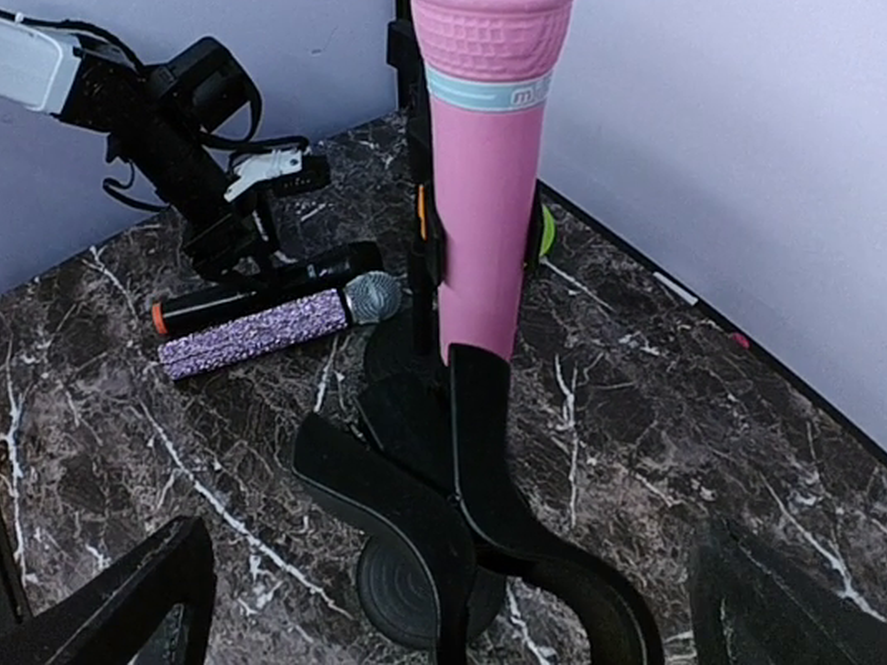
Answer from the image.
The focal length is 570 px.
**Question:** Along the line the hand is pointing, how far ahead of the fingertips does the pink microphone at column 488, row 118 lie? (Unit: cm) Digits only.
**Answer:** 9.1

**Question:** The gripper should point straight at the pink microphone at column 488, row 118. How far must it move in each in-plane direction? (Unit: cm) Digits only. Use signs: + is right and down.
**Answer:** [1.0, -5.9]

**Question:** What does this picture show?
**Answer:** A robot's-eye view of a dark marbled surface with a large pink microphone-shaped object standing upright, two microphones lying to its left, and black mechanical parts around them.

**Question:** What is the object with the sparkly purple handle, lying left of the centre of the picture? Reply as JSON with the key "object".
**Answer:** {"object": "microphone"}

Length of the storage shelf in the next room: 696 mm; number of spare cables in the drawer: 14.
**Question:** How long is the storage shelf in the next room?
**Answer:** 696 mm

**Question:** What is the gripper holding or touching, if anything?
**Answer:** Apparently nothing between its outer jaws

